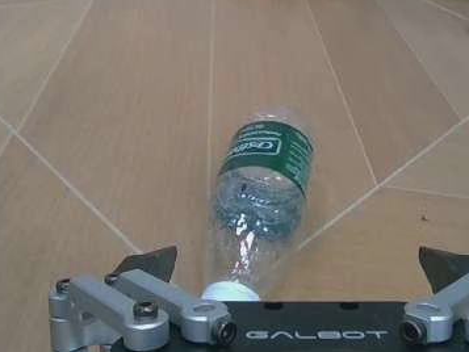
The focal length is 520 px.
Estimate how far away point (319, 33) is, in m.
0.687
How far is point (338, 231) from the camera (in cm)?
37.3
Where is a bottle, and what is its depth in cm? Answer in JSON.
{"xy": [267, 167], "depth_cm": 31.7}
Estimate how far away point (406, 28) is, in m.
0.794
